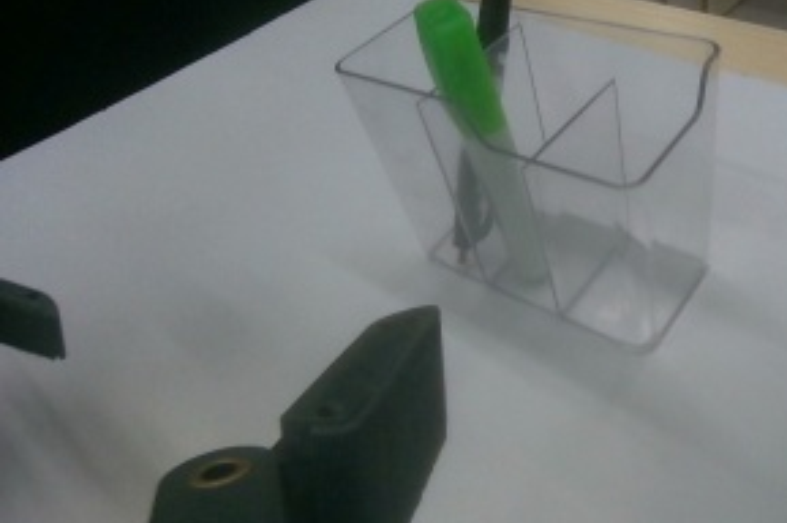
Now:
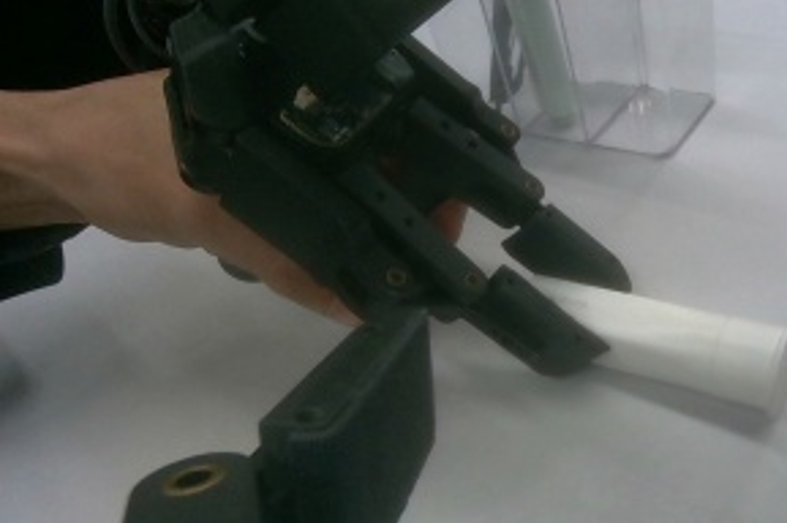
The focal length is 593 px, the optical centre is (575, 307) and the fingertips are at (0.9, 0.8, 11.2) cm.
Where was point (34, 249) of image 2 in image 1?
out of view
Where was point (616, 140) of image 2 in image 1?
[592, 318]
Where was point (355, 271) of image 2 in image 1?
out of view
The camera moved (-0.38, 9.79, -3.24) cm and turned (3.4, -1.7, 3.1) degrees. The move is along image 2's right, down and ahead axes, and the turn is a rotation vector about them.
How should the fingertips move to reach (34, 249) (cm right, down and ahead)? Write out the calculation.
Same point in image 1: out of view, so can't triangulate
Depth by eye ≈ 20.8 cm
Right of the camera ≈ -19.2 cm
Down from the camera ≈ -2.1 cm
Offset = (right, down, depth) - fingertips = (-19.2, -2.1, 20.8) - (0.9, 0.8, 11.2) = (-20.1, -2.9, 9.6) cm
Between the fingers? no
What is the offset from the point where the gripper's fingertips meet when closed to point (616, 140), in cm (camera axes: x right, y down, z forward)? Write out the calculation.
Same point in image 1: (592, 318)
Lens distortion: small
Corrected for the turn = (592, 318) rotated by (-3.4, 1.7, -3.1) degrees = (611, 352)
Parallax in y = 352 - 140 = 212 px
Pixels from centre = 352 - 307 = 45 px
Depth = (focal length × move down - pixels from centre × move ahead) / parallax = (593 × 9.79 - 45 × (-3.24)) / 212 = (5805.47 - (-145.8)) / 212 = 5951.27 / 212 = 28.1 cm
Right of the camera = (x - centre x) × depth / focal length = (616 - 575) × 28.1 / 593 = 1.9 cm
Down from the camera = (y - centre y) × depth / focal length = (140 - 307) × 28.1 / 593 = -7.9 cm
Offset = (right, down, depth) - fingertips = (1.9, -7.9, 28.1) - (0.9, 0.8, 11.2) = (1.0, -8.7, 16.9) cm
Between the fingers? no
